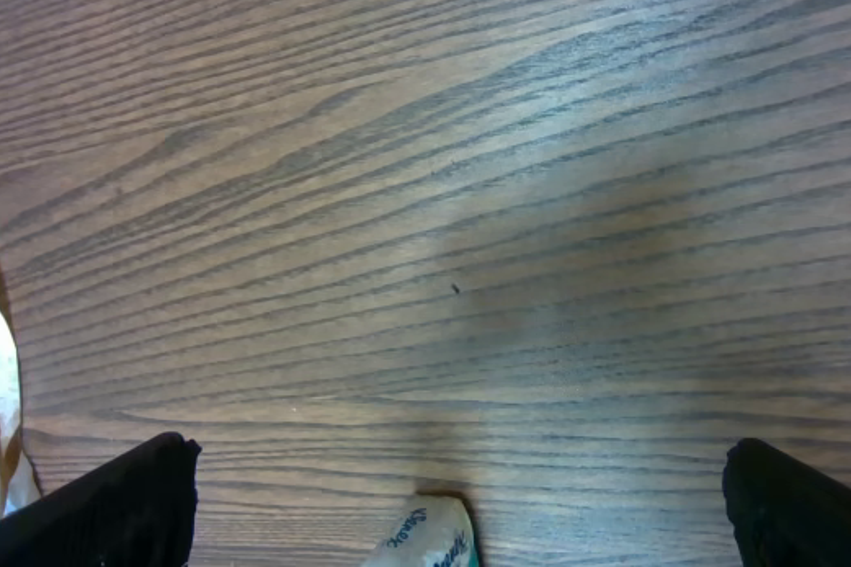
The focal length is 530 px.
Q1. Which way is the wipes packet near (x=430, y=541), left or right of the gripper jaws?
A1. Pretty sure it's left.

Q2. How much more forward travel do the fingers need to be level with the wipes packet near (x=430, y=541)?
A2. Around 6.2 centimeters to go.

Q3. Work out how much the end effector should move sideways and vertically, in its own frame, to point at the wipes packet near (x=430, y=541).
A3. Move the gripper 1.6 centimeters left and 9.8 centimeters down.

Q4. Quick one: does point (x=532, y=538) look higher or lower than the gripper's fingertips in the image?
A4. In the image, point (x=532, y=538) appears lower than the gripper's fingertips.

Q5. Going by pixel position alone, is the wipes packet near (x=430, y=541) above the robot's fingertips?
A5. No.

